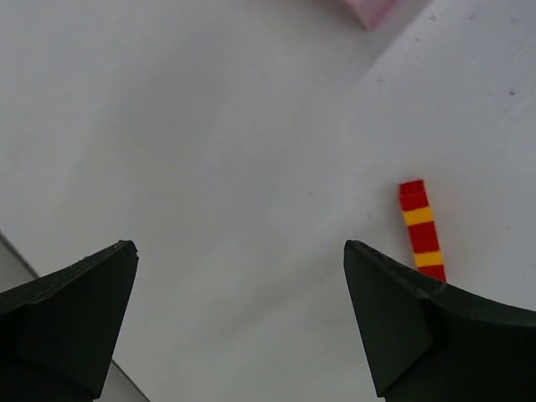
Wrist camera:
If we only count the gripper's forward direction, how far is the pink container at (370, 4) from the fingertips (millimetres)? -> 111 millimeters
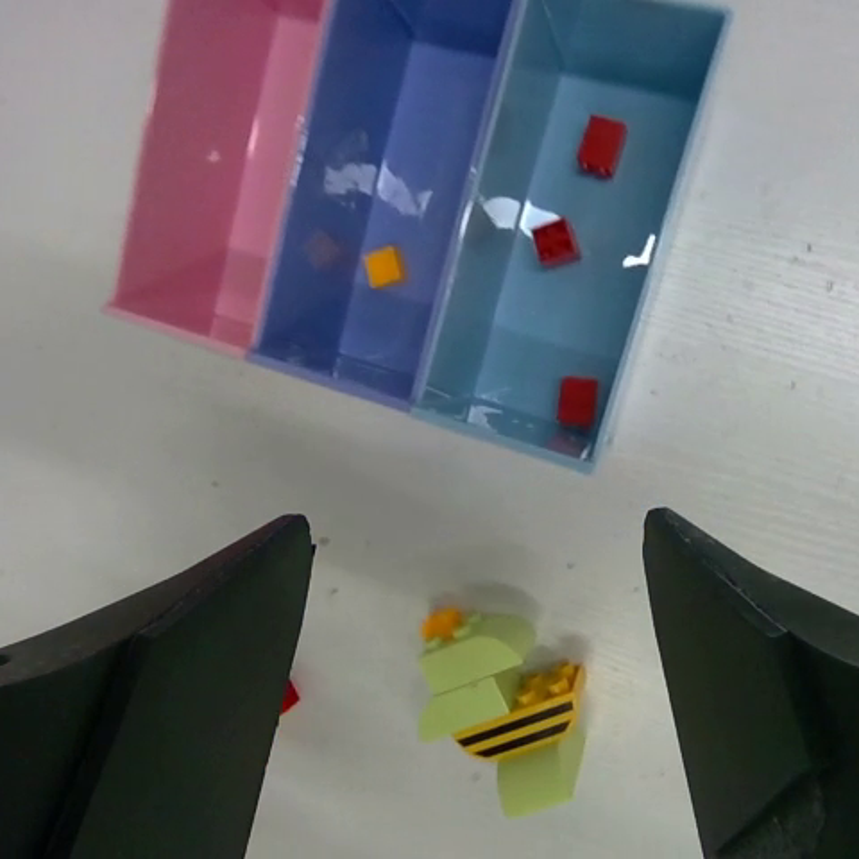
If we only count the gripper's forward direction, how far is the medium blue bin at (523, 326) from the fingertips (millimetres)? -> 171 millimeters
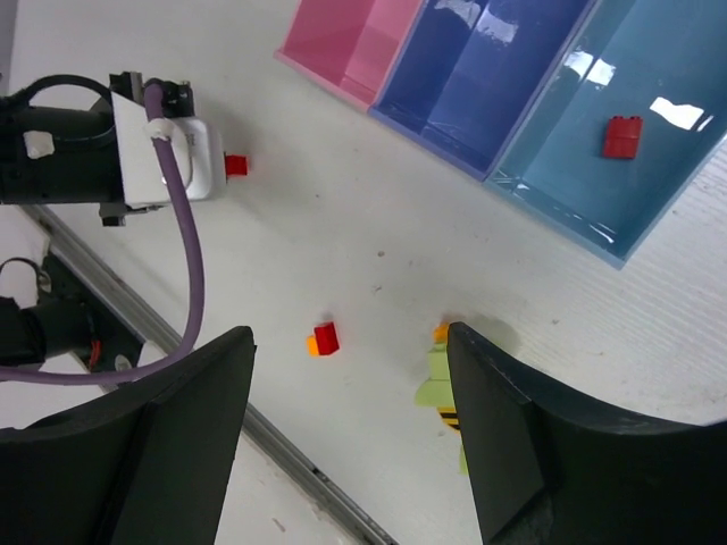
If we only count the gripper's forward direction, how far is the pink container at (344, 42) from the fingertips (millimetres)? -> 235 millimeters
